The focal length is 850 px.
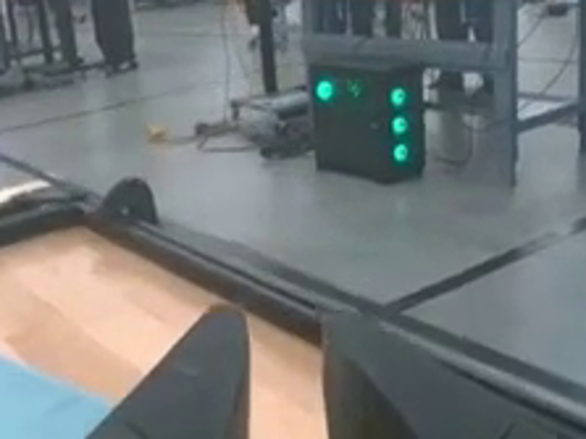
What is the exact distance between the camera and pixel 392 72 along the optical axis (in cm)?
351.3

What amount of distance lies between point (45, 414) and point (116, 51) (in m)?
5.079

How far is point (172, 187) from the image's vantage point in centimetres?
386.0

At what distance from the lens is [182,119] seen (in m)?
4.734

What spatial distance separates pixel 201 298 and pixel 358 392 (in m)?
0.538

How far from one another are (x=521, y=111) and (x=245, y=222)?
1322 millimetres

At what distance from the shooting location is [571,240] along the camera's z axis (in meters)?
2.928

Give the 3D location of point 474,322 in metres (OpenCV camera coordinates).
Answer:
(0.494, 0.283, 2.427)

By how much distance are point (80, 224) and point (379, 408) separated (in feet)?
2.442

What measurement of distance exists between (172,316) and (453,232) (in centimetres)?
254.6

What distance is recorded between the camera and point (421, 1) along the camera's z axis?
351.0 centimetres

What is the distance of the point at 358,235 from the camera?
310.1 centimetres

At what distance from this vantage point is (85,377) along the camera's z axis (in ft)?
1.692

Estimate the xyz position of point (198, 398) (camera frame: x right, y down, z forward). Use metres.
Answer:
(-0.009, 0.016, 0.078)

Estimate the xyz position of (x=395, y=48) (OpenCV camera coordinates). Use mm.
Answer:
(421, -725, 3660)

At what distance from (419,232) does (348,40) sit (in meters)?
1.061

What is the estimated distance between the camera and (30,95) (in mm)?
5187

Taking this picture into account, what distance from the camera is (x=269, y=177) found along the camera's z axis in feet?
12.831
